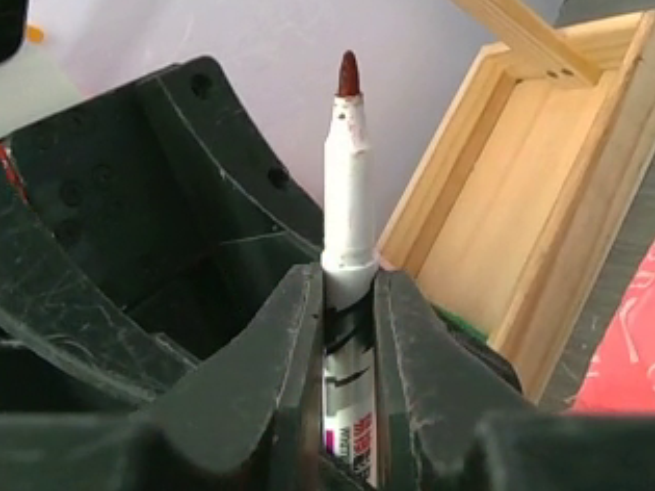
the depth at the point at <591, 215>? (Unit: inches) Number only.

22.7

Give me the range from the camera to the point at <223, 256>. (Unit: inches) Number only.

8.7

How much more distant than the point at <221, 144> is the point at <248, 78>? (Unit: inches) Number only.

21.8

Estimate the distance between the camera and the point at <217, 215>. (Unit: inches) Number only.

8.4

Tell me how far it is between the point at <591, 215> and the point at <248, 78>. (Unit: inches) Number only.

13.8

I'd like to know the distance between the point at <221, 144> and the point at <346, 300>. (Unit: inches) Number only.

3.2

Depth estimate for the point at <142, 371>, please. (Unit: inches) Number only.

6.4

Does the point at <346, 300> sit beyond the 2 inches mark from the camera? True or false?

True

